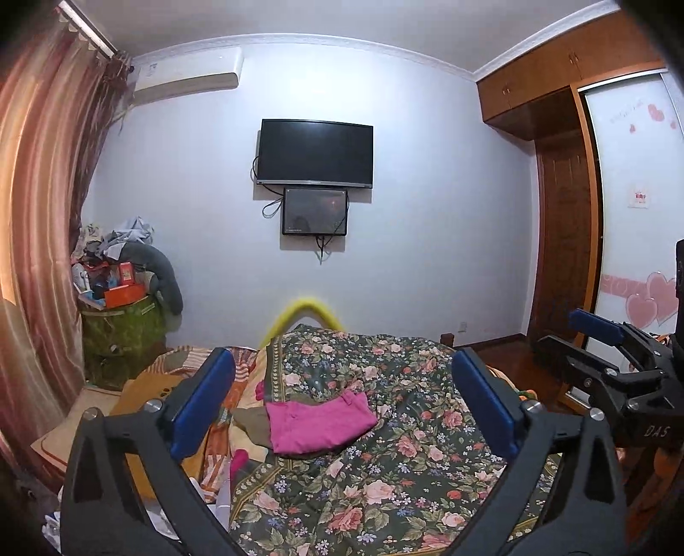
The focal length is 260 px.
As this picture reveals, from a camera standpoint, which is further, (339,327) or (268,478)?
(339,327)

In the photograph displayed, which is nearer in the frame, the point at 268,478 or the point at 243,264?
the point at 268,478

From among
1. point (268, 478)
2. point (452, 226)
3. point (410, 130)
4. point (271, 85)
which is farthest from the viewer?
point (452, 226)

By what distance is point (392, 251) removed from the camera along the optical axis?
1.77 metres

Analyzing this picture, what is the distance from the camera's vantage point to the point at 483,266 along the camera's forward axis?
6.474 feet

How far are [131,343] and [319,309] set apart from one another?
1.20 meters

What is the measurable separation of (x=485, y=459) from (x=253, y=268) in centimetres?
154.3

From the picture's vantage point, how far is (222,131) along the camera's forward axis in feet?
4.60

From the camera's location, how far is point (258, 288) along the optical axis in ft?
5.30

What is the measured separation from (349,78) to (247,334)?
1.94 meters

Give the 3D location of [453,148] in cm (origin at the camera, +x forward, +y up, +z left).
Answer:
(174.7, 99.3, -86.0)

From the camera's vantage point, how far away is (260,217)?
5.094 feet

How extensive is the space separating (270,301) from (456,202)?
1532 mm

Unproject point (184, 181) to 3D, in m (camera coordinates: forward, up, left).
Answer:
(1.401, 0.610, 1.028)

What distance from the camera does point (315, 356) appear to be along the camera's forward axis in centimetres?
85.4

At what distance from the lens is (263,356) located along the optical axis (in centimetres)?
91.1

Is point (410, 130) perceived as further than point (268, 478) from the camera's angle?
Yes

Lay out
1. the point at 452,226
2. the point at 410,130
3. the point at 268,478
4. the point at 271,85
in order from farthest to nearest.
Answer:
the point at 452,226, the point at 410,130, the point at 271,85, the point at 268,478

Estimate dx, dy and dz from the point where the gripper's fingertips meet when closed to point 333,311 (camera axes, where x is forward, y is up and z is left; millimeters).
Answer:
(1614, -206, 66)

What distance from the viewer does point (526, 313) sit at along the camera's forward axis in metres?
2.16

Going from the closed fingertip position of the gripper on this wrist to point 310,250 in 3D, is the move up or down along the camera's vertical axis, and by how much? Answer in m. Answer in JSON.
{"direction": "up", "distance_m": 0.191}

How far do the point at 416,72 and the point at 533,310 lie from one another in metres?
2.39

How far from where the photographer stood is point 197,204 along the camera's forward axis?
1447 mm

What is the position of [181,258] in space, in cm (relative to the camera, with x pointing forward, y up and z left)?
(147.0, 11.3, 104.6)

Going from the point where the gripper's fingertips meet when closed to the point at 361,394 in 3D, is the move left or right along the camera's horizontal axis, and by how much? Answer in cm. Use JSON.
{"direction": "right", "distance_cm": 4.7}

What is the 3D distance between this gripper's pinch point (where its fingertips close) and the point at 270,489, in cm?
46.3

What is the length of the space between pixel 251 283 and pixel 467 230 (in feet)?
5.35
